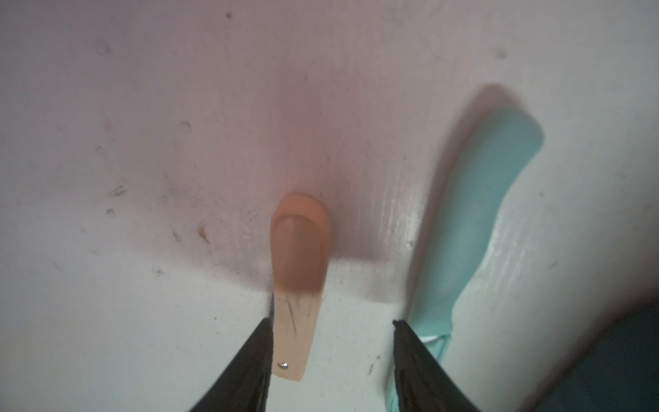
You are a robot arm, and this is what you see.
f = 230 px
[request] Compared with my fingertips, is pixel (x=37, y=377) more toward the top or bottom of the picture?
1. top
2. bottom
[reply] 2. bottom
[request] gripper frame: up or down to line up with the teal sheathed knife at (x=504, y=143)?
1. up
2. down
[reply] 1. up
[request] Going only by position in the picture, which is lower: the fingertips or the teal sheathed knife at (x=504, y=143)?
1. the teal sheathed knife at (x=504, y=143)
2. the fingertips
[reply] 2. the fingertips
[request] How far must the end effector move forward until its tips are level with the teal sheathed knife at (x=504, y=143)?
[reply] 6 millimetres
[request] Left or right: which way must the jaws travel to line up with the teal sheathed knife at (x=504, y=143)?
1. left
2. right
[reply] 2. right
